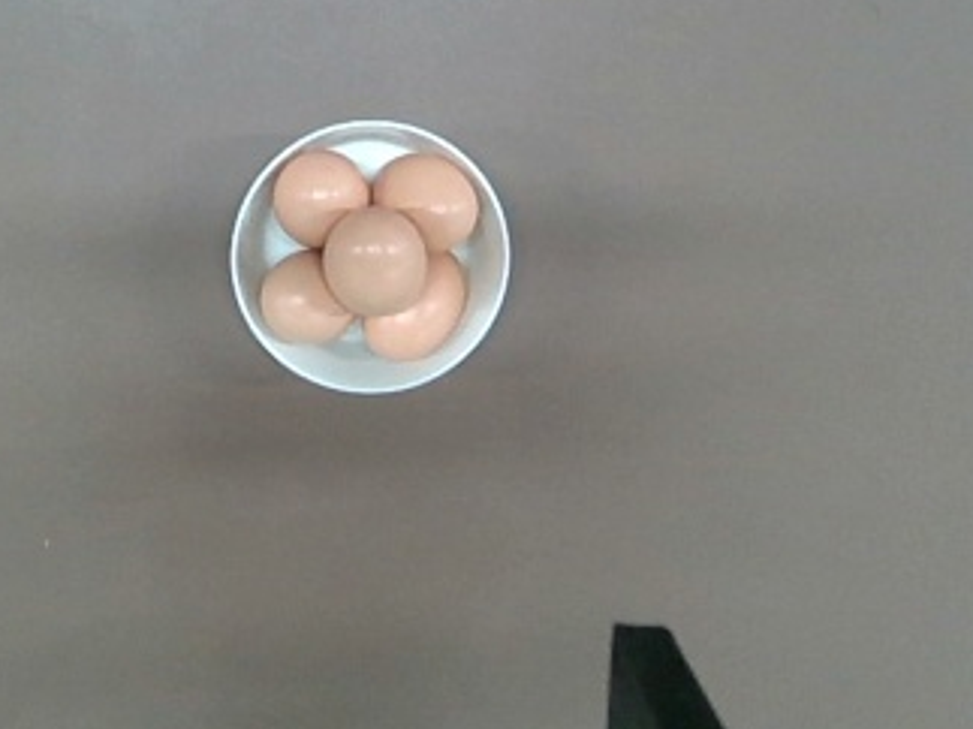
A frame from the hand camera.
What's the minimum gripper opening that fits around the bowl, in cm?
12.2 cm.
What gripper opening do I need for the egg at pixel (x=378, y=251), in cm?
4.3 cm.
depth of the egg at pixel (x=378, y=251)
Measure in cm.
48.3 cm.
